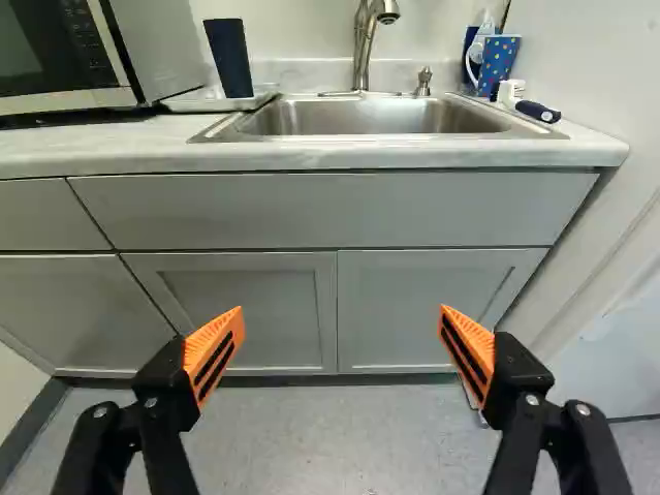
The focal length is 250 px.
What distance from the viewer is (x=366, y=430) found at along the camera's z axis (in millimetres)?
757

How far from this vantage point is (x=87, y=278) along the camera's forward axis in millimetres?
583

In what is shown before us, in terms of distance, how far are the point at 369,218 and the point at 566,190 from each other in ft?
1.15

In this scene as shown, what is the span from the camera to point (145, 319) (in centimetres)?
68.6

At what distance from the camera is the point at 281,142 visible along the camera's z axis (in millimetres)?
403

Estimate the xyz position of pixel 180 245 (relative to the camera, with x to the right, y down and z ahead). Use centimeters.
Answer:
(-30.1, -0.4, 50.7)

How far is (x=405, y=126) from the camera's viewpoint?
2.519 feet

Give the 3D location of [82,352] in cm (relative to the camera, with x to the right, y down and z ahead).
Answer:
(-80.1, 34.1, 79.4)

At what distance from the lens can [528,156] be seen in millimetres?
385

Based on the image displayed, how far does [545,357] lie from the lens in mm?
535

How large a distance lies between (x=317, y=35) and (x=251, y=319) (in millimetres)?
866

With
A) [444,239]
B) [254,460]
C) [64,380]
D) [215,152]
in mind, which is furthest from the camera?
[64,380]

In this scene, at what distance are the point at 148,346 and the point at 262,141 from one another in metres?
0.76

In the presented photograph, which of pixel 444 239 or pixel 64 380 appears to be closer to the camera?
pixel 444 239

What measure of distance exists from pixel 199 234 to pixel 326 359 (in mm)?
553

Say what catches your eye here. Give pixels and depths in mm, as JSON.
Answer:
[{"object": "faucet", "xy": [364, 41], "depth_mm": 717}, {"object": "dark blue cup", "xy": [227, 59], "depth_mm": 580}, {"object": "blue dotted mug", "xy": [498, 63], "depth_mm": 671}, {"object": "white tray", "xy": [211, 101], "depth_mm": 582}, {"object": "dark-handled brush", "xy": [538, 111], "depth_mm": 485}, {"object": "steel sink", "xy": [360, 120], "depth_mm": 762}]

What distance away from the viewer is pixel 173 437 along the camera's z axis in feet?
0.30

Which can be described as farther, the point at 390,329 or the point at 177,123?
the point at 390,329
